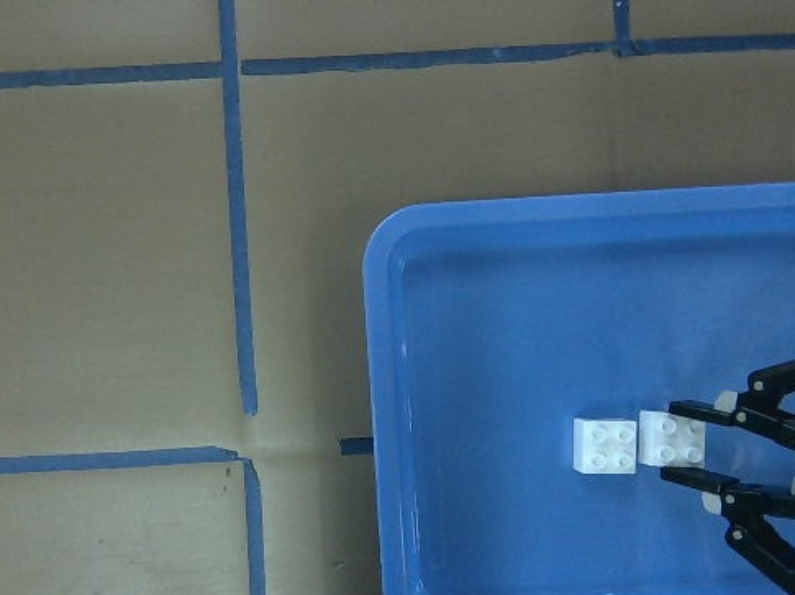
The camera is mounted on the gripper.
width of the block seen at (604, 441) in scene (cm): 3.6
